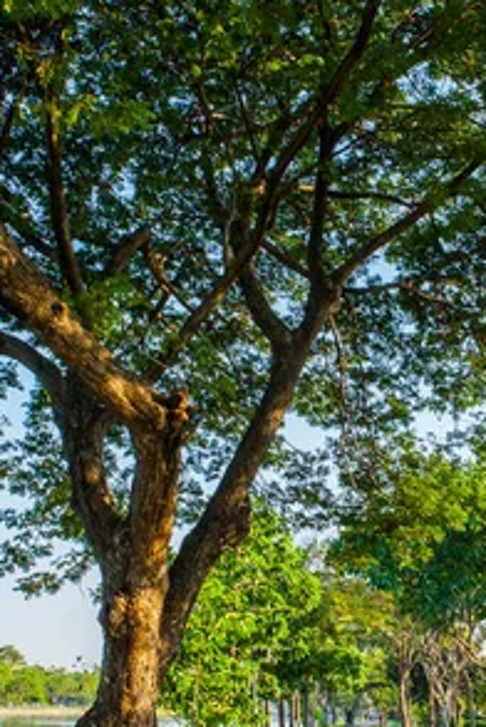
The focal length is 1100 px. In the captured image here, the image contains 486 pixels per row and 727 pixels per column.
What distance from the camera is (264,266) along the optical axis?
15656mm

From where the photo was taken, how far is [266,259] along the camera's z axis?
15.4m

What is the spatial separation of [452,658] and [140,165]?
35476mm

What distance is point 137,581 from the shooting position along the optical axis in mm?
11827

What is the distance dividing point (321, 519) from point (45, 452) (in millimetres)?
4355

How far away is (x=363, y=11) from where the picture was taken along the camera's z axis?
9563 millimetres

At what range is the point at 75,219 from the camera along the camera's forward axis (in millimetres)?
13091

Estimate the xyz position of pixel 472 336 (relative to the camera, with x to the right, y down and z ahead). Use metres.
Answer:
(3.01, -0.36, 14.24)

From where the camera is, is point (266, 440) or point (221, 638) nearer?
point (266, 440)

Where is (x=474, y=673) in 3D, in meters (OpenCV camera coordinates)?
(11.26, 15.08, 52.34)

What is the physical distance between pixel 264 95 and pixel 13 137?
2.93 metres

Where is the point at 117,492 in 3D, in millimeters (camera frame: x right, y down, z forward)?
(-1969, 2045, 17499)

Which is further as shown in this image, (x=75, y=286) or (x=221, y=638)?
(x=221, y=638)

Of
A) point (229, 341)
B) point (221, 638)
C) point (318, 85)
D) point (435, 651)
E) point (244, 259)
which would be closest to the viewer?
point (318, 85)

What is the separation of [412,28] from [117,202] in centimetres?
420

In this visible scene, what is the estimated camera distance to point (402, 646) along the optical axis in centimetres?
4632

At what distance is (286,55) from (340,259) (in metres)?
4.64

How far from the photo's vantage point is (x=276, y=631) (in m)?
26.9

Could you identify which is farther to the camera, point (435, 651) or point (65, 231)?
point (435, 651)

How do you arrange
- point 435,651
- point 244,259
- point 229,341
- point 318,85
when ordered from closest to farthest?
point 318,85
point 244,259
point 229,341
point 435,651

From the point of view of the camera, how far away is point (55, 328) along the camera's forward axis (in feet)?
32.0

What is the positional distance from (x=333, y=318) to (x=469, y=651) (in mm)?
24929

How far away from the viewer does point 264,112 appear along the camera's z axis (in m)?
11.8
